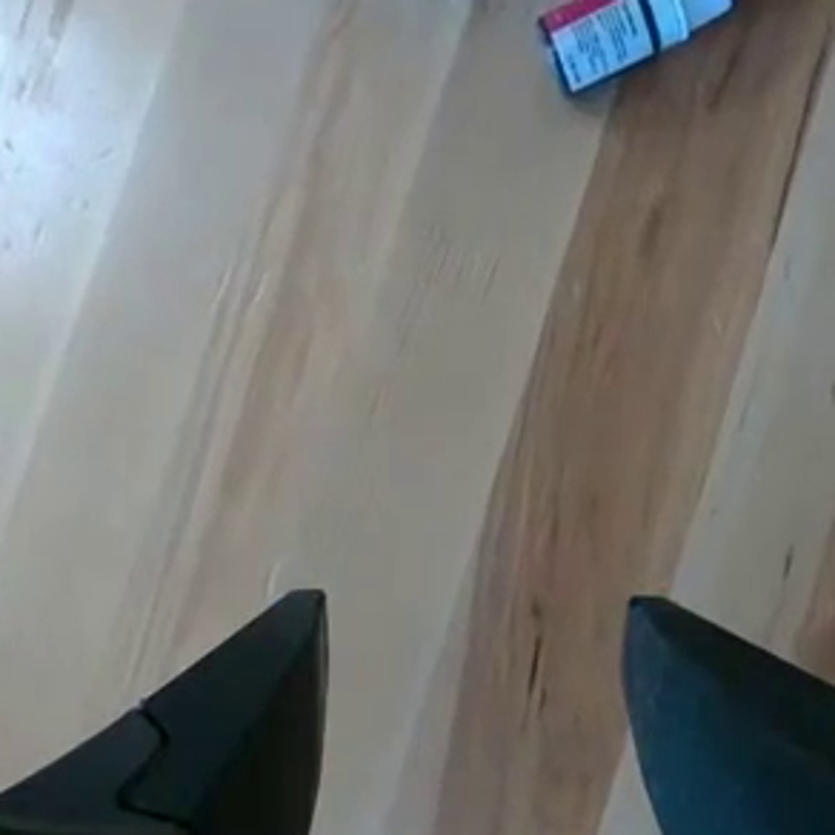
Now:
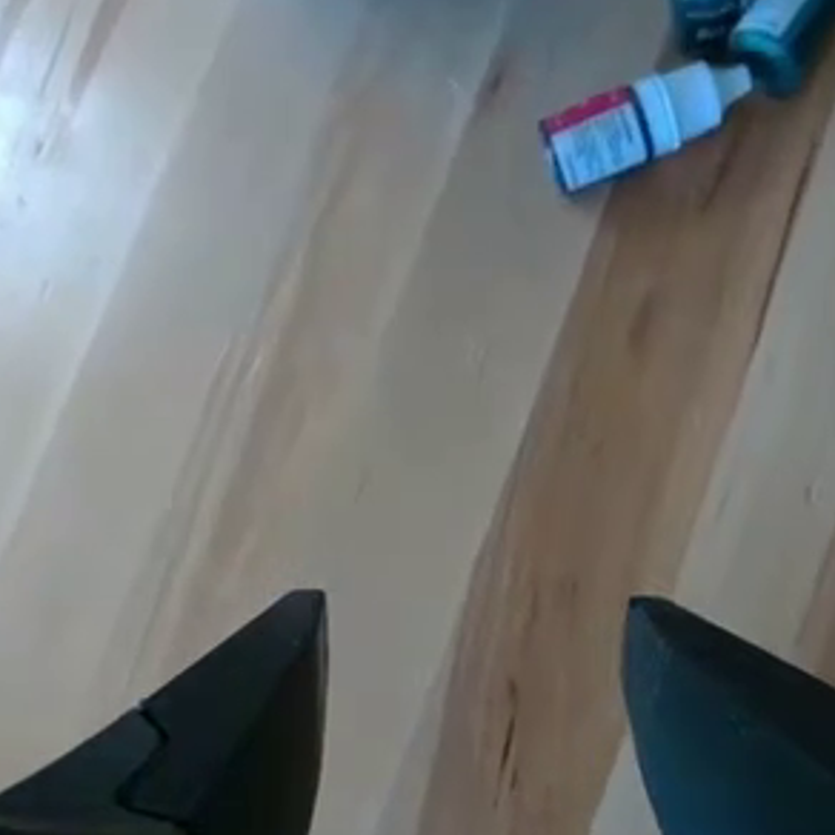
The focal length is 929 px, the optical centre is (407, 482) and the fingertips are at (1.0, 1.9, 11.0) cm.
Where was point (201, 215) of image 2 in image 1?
[193, 143]
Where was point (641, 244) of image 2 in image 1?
[650, 146]
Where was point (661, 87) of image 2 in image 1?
out of view
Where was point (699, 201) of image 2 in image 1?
[709, 96]
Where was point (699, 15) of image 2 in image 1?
out of view
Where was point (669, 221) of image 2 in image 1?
[679, 119]
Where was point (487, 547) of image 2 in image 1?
[505, 467]
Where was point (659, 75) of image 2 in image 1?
out of view
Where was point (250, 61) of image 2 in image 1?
out of view
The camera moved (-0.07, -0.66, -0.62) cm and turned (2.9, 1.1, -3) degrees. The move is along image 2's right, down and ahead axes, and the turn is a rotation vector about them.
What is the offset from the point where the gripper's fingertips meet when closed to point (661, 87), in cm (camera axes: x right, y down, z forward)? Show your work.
Same point in image 1: out of view, so can't triangulate
Depth ≈ 20.7 cm
Right of the camera = (x − centre x) × depth ÷ focal length = (661 − 407) × 20.7 ÷ 929 = 5.7 cm
Down from the camera = (y − centre y) × depth ÷ focal length = (87 − 482) × 20.7 ÷ 929 = -8.8 cm
From the fingertips = (right, down, depth) − fingertips = (5.7, -8.8, 20.7) − (1.0, 1.9, 11.0) = (4.7, -10.7, 9.7) cm
Between the fingers? no
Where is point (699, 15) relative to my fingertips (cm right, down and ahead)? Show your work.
Same point in image 1: out of view, so can't triangulate
Depth ≈ 21.1 cm
Right of the camera = (x − centre x) × depth ÷ focal length = (699 − 407) × 21.1 ÷ 929 = 6.6 cm
Down from the camera = (y − centre y) × depth ÷ focal length = (15 − 482) × 21.1 ÷ 929 = -10.6 cm
From the fingertips = (right, down, depth) − fingertips = (6.6, -10.6, 21.1) − (1.0, 1.9, 11.0) = (5.6, -12.5, 10.1) cm
Between the fingers? no
